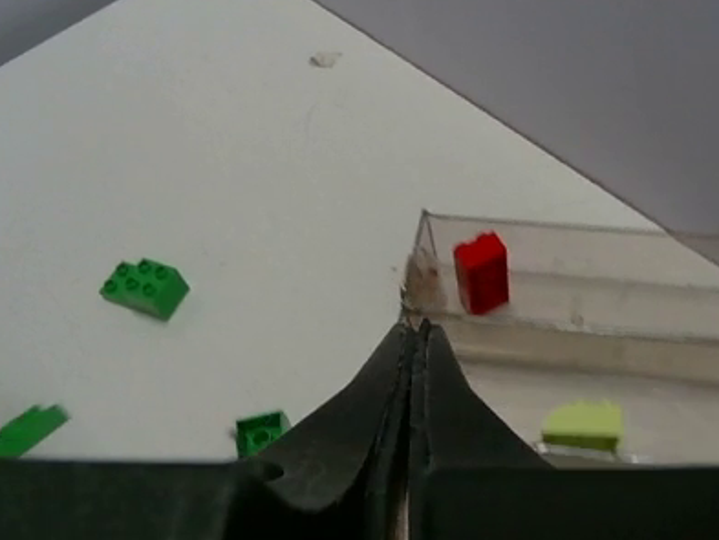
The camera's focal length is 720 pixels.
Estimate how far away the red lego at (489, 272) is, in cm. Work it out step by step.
Physical span ~ 3.5 cm
Opposite edges: (456, 276), (507, 271)
Span in the image = sqrt((507 - 456)**2 + (276 - 271)**2) = 51 px
Depth = focal length * physical span / span in the image = 720 * 3.5 / 51 = 49.4 cm
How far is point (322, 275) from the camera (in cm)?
55.7
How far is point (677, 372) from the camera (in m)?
0.47
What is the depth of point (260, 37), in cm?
73.5
